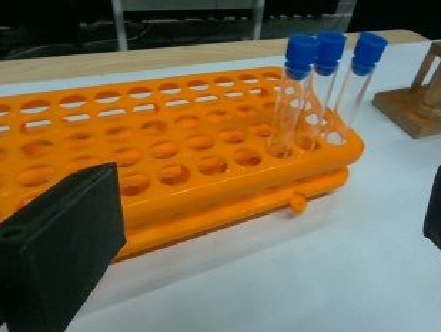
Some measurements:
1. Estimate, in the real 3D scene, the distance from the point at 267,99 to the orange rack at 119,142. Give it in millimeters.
115 millimeters
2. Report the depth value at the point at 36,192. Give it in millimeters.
161 millimeters
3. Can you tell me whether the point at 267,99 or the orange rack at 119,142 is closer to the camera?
The orange rack at 119,142
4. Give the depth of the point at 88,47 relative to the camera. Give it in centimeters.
177.7 centimeters
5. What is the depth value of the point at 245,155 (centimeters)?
19.5 centimeters
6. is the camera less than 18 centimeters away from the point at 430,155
No
